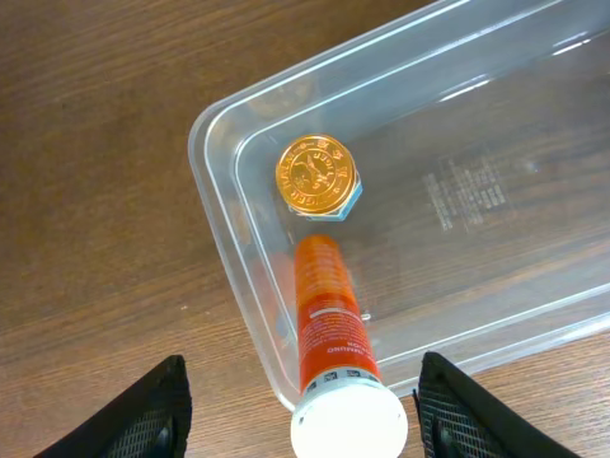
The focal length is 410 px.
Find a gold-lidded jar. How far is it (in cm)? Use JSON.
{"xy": [315, 171], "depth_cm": 20.3}
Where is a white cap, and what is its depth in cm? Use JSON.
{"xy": [350, 419], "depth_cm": 11.6}
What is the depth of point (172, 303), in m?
0.269
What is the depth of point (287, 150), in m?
0.207
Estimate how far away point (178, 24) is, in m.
0.280
